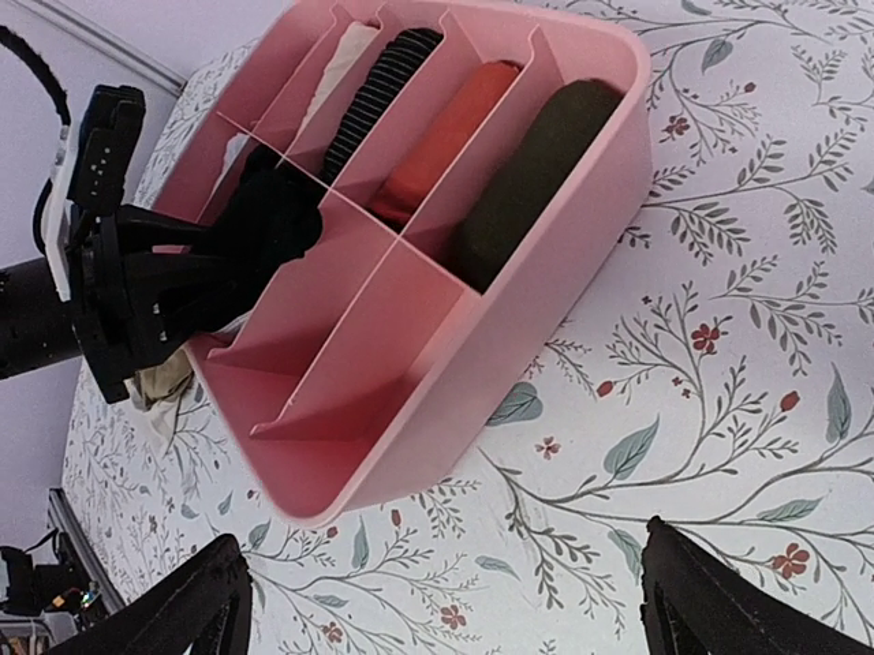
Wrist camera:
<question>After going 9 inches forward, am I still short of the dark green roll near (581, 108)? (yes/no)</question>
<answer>no</answer>
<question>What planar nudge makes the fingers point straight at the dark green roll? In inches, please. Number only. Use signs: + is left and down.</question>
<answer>-2.3, -3.7</answer>
